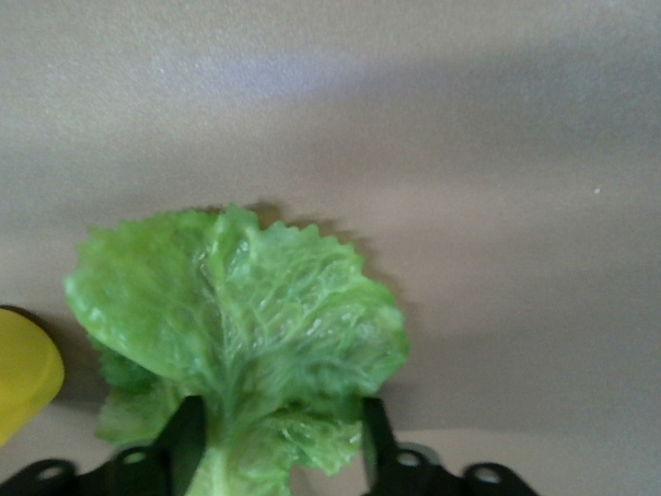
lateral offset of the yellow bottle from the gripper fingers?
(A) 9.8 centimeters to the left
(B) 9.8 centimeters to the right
A
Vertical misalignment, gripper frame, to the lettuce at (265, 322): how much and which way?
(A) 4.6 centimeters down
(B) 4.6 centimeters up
B
